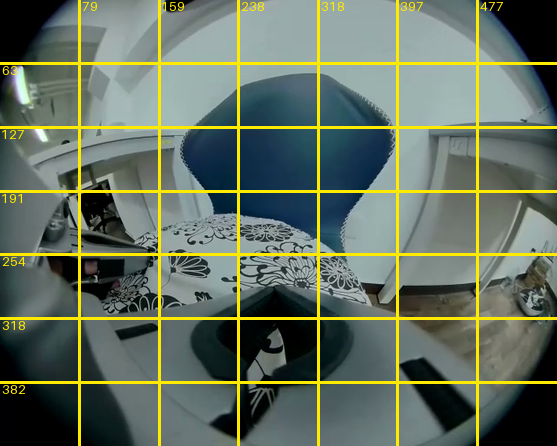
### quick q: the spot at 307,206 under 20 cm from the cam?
No.

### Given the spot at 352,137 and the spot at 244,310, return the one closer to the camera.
The spot at 244,310.

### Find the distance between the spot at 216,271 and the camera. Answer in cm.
About 12.9 cm.

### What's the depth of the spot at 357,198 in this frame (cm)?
About 22.0 cm.

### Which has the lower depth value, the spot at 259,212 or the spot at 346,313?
The spot at 346,313.

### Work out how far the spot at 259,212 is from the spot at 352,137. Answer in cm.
About 22.3 cm.

